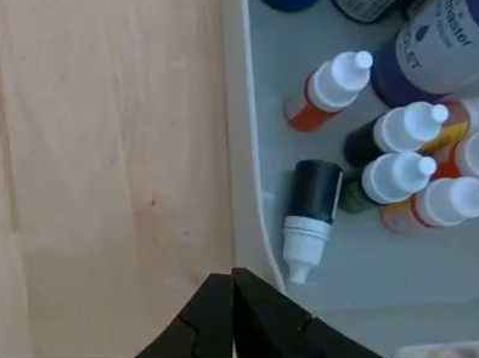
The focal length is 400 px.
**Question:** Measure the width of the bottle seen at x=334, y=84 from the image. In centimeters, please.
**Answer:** 1.9 cm

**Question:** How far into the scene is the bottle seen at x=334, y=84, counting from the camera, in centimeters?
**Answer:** 14.9 cm

